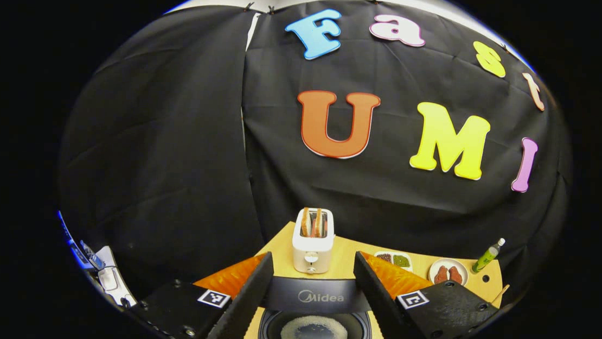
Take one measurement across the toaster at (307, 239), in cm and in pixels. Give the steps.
Actual size ≈ 10.9 cm
Edge pixels: (292, 237), (333, 244)
Size in pixels = √((333 - 292)² + (244 - 237)²) = 42 px
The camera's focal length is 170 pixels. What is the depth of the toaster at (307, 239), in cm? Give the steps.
Distance from the camera = focal length · actual size / size in pixels = 170 · 10.9 / 42 = 44.1 cm
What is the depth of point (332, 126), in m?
0.611
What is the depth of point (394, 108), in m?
0.515
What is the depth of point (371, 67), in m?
0.472
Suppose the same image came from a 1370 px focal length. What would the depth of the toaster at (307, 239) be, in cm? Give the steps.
Distance from the camera = focal length · actual size / size in pixels = 1370 · 10.9 / 42 = 355.5 cm
